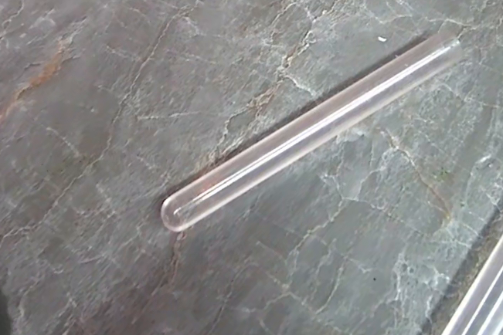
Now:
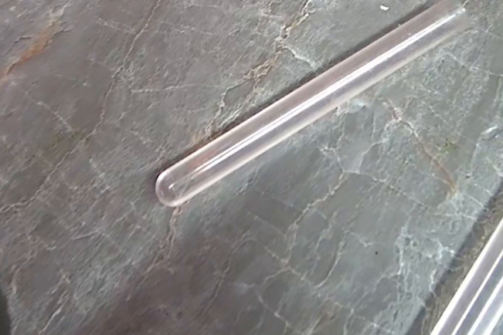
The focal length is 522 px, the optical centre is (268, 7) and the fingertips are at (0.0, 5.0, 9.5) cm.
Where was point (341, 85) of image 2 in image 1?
[340, 113]
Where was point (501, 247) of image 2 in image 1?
[495, 273]
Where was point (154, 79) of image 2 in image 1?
[159, 106]
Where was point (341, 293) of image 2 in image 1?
[340, 318]
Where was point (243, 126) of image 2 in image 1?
[246, 154]
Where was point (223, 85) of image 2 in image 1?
[227, 113]
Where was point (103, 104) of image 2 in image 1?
[110, 130]
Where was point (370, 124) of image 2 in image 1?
[368, 153]
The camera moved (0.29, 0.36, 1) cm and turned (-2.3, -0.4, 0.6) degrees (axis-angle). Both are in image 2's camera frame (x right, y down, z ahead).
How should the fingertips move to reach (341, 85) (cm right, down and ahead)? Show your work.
Match in image 1: (340, 113)
Lens distortion: small
Without the rotation = (340, 113) rotated by (2.3, 0.4, -0.6) degrees = (344, 91)
Shift in y = 91 - 85 = 6 px, too small to triangulate
Depth by eye ≈ 23.2 cm
Right of the camera ≈ 3.3 cm
Down from the camera ≈ 3.2 cm
From the fingertips = (right, down, depth) - fingertips = (3.3, 3.2, 23.2) - (0.0, 5.0, 9.5) = (3.3, -1.8, 13.7) cm
Between the fingers? no
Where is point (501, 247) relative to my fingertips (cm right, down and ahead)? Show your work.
Match in image 1: (495, 273)
Lens distortion: small
Without the rotation = (495, 273) rotated by (2.3, 0.4, -0.6) degrees = (498, 246)
Shift in x = 498 - 501 = -3 px, too small to triangulate
Depth by eye ≈ 19.4 cm
Right of the camera ≈ 8.7 cm
Down from the camera ≈ 8.4 cm
From the fingertips = (right, down, depth) - fingertips = (8.7, 8.4, 19.4) - (0.0, 5.0, 9.5) = (8.7, 3.4, 9.9) cm
Between the fingers? no
